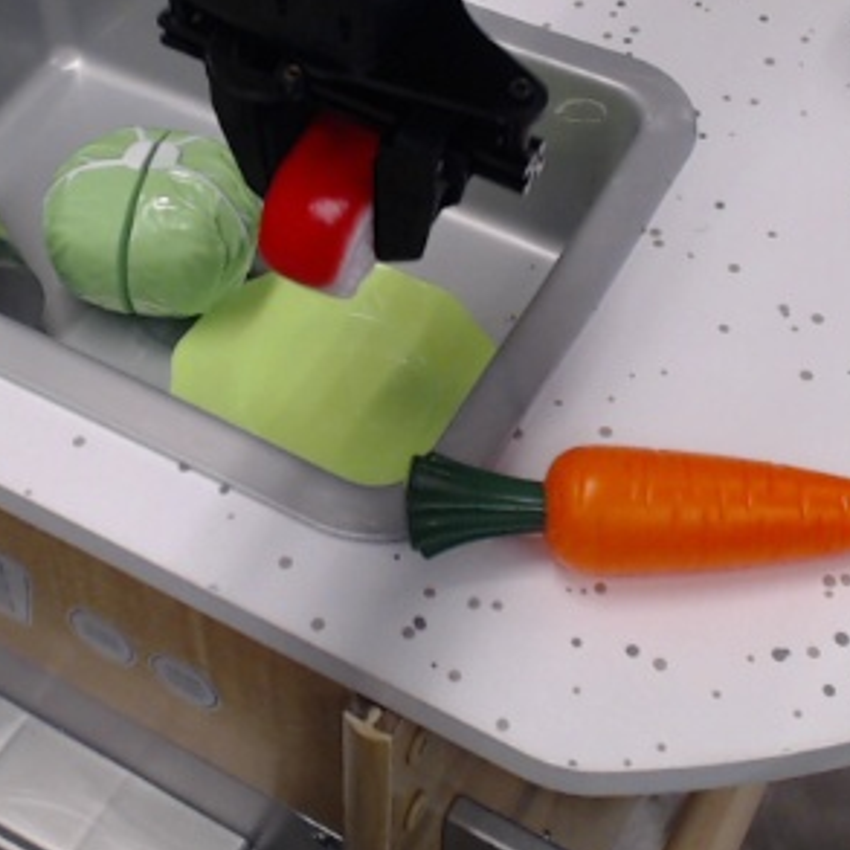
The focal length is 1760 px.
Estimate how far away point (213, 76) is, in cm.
41.9
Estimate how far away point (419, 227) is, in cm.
42.4
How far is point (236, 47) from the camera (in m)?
0.420
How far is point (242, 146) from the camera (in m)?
0.436
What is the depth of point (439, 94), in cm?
39.1
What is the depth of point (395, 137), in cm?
40.7
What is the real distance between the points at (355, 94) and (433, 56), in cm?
2.6
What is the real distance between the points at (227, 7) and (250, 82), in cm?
2.0
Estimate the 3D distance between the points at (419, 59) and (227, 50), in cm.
5.0
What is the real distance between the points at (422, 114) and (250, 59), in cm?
4.6
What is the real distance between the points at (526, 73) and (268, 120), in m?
0.073
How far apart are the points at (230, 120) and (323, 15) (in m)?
0.054
